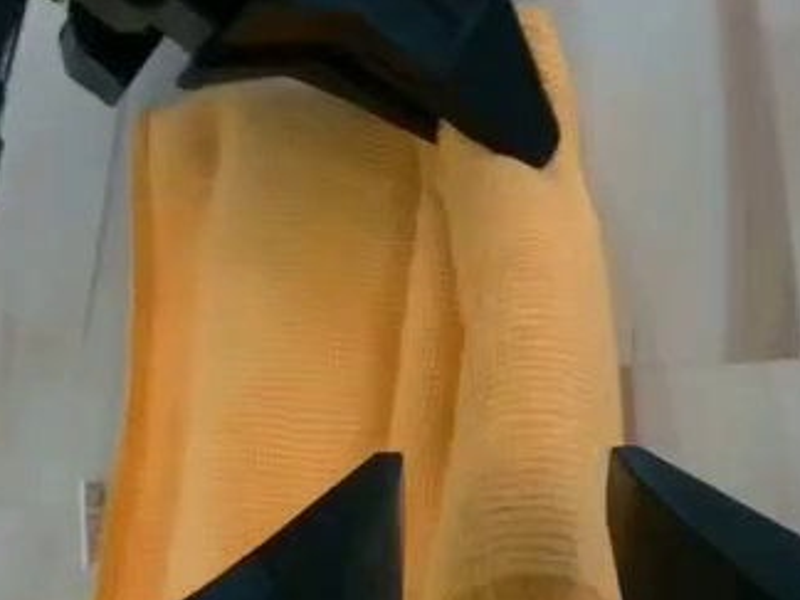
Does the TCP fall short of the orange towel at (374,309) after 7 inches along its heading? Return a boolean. False
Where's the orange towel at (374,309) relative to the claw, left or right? Going by the photo, left.
